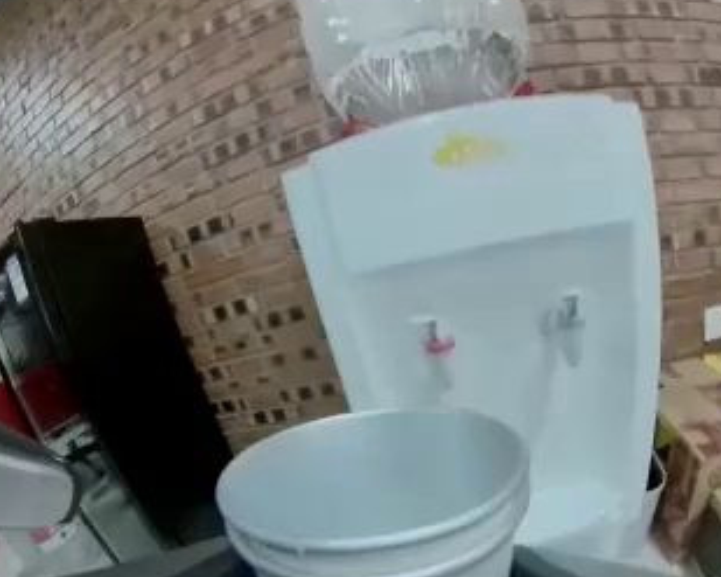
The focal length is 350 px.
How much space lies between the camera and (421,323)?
10.81 inches

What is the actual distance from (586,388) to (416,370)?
159 millimetres

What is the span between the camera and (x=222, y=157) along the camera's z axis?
916 mm

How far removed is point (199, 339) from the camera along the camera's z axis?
1038 mm

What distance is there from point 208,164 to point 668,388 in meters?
1.277

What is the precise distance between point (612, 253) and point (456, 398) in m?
0.181

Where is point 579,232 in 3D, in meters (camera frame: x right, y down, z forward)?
(0.166, -0.049, 0.247)

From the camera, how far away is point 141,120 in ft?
3.115

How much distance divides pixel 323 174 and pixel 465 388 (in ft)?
0.700

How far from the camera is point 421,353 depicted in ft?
0.942

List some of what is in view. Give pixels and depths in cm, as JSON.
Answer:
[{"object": "cup", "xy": [383, 559], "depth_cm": 4.4}]

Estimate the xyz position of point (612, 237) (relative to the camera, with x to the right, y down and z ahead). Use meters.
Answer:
(0.195, -0.049, 0.243)

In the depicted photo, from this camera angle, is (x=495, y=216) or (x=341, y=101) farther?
(x=341, y=101)

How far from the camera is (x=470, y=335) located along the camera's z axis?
10.92 inches

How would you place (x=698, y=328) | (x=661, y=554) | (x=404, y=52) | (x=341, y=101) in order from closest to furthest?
(x=404, y=52), (x=341, y=101), (x=661, y=554), (x=698, y=328)

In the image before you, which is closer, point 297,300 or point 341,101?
point 341,101

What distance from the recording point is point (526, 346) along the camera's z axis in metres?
0.274

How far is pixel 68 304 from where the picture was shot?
691 mm
